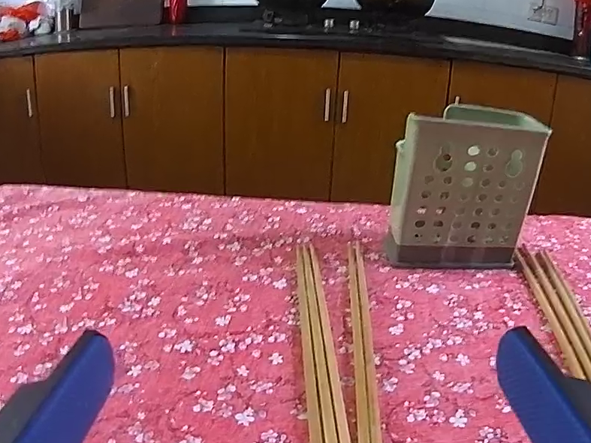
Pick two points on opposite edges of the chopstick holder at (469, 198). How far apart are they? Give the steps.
Actual span ≈ 15.5 cm
Edge pixels: (450, 268), (479, 106)
Span in the image = √((479 − 450)² + (268 − 106)²) = 165 px
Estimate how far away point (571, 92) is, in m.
1.439
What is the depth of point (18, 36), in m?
1.746
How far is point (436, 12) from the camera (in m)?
1.864
